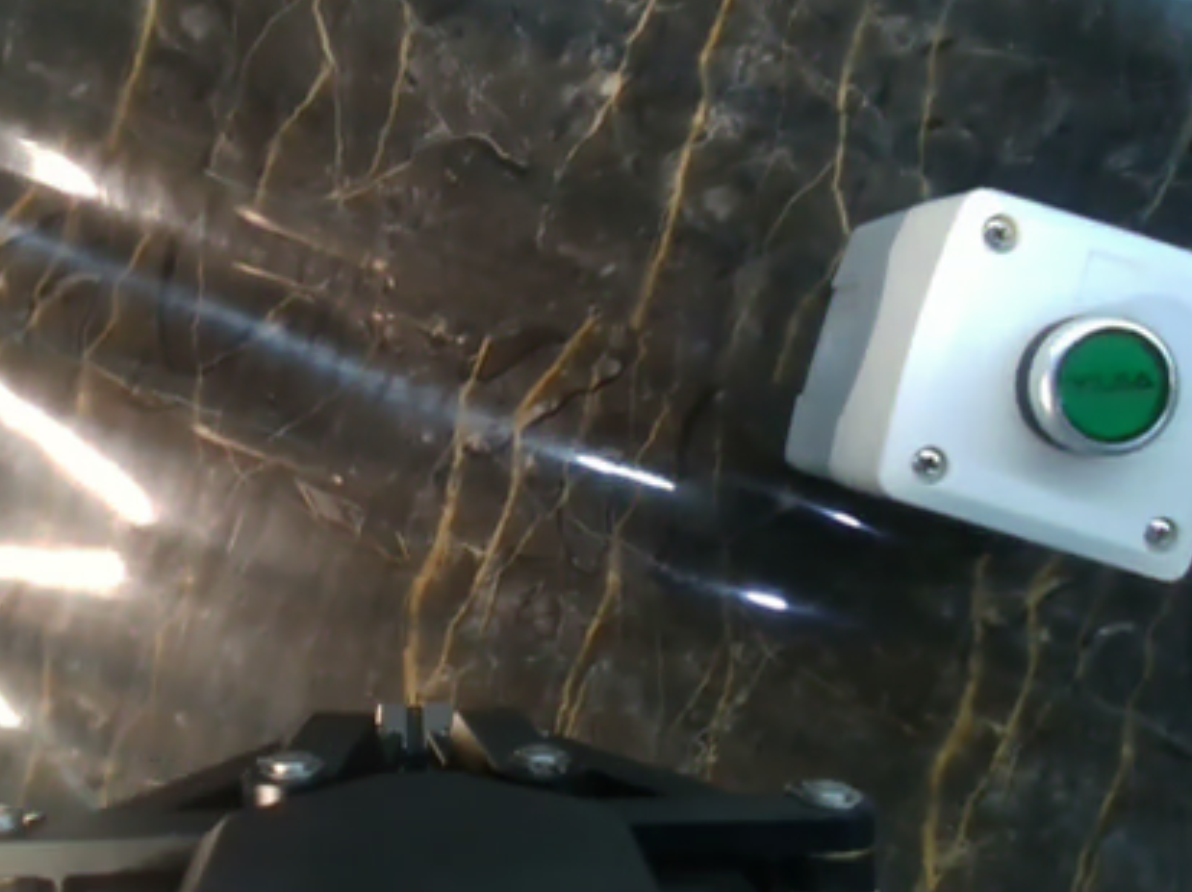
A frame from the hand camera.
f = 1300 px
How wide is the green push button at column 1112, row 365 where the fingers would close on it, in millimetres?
23
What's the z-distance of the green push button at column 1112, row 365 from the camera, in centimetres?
26.5
